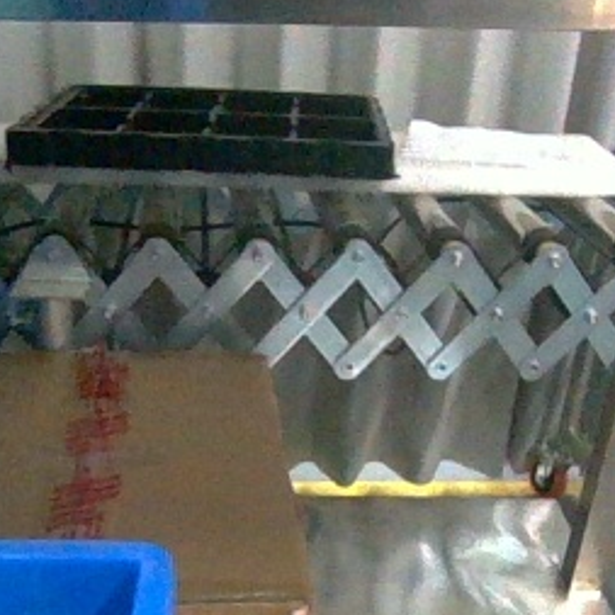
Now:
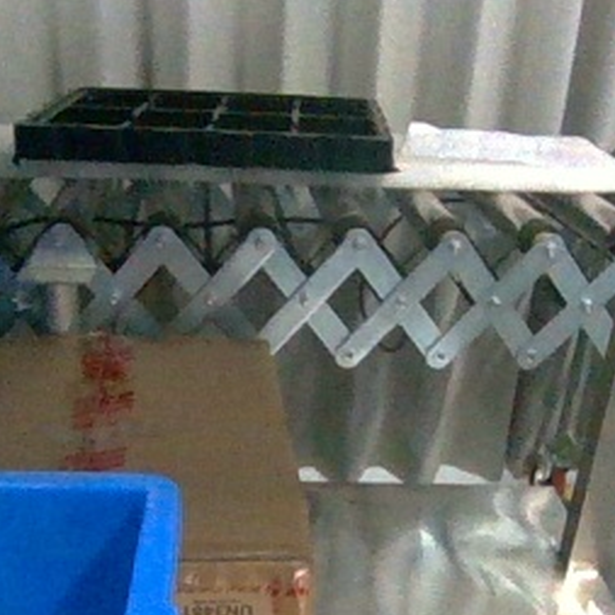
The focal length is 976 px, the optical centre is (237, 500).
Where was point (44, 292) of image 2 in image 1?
[37, 307]
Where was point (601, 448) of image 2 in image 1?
[607, 466]
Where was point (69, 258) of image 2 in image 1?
[62, 271]
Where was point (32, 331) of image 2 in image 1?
[25, 345]
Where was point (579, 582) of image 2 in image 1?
[582, 603]
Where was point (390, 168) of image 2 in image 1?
[390, 175]
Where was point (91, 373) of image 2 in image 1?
[85, 393]
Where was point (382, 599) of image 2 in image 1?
out of view
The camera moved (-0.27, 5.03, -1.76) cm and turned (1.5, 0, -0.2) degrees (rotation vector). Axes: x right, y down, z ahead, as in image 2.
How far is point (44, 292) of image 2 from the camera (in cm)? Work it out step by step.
Same point in image 1: (37, 307)
Lens distortion: small
Corrected for the turn = (37, 307) rotated by (-1.5, 0, 0.2) degrees = (39, 333)
Shift in y = 333 - 292 = 41 px
Pixels from centre = 333 - 500 = -167 px
Depth = (focal length × move down - pixels from centre × move ahead) / shift = (976 × 5.03 - (-167) × (-1.76)) / 41 = (4909.28 - 293.92) / 41 = 4615.36 / 41 = 112.6 cm
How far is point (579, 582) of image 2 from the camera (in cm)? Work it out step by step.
Same point in image 1: (582, 603)
Lens distortion: small
Corrected for the turn = (582, 603) rotated by (-1.5, 0, 0.2) degrees = (583, 630)
Shift in y = 630 - 582 = 48 px
Pixels from centre = 630 - 500 = 130 px
Depth = (focal length × move down - pixels from centre × move ahead) / shift = (976 × 5.03 - 130 × (-1.76)) / 48 = (4909.28 - (-228.8)) / 48 = 5138.08 / 48 = 107.0 cm
